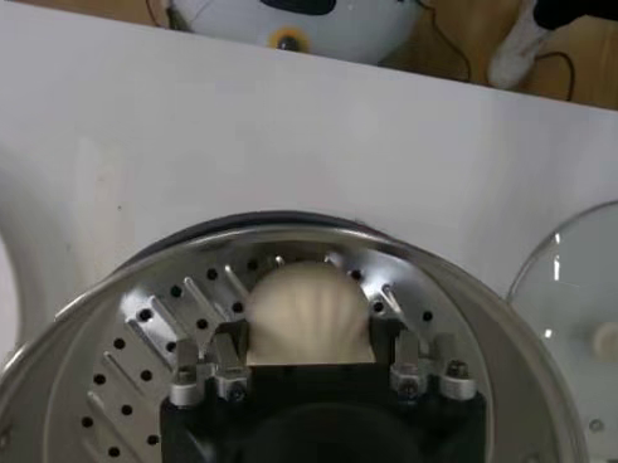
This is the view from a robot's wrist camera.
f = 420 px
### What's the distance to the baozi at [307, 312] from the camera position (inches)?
9.2 inches

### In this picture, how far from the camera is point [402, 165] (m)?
0.404 meters

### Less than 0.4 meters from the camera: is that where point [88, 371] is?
yes

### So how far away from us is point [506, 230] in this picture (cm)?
42.6 centimeters

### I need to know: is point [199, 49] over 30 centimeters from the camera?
yes

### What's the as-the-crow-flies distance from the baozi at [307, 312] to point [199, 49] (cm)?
26.6 centimeters

